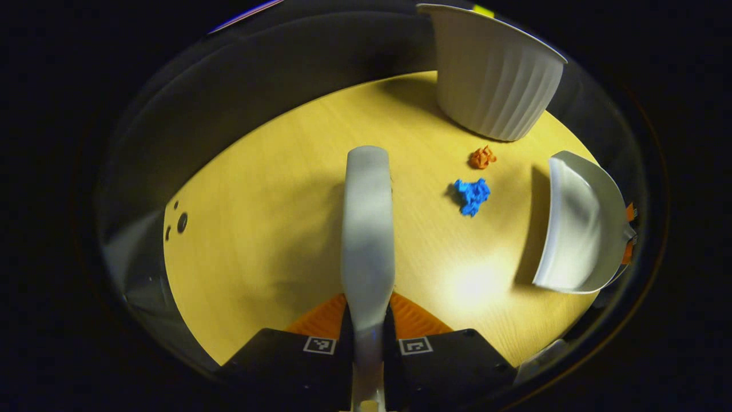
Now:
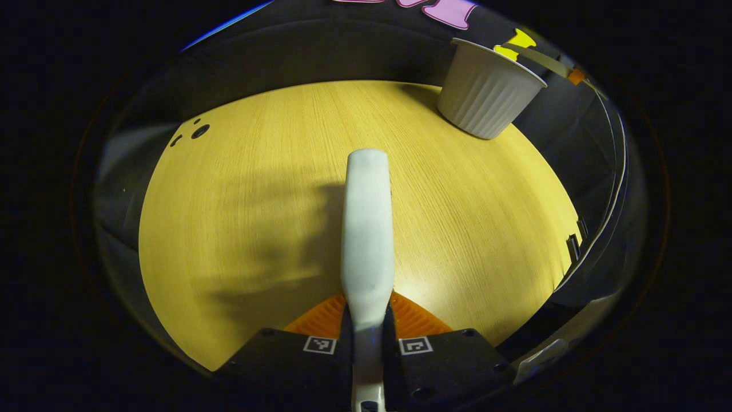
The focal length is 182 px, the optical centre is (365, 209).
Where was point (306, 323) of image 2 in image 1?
on the gripper
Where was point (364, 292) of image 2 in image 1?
moved
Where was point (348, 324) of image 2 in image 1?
on the gripper
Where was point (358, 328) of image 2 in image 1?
on the gripper
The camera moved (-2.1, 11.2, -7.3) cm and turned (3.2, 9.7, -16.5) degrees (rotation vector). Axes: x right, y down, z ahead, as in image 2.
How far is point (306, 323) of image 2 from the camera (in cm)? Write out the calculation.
Match in image 1: it moves with the camera, so can't triangulate
Estimated depth ≈ 8.3 cm
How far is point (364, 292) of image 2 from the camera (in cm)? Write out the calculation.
Match in image 1: it moved, so can't triangulate
Estimated depth ≈ 9.1 cm
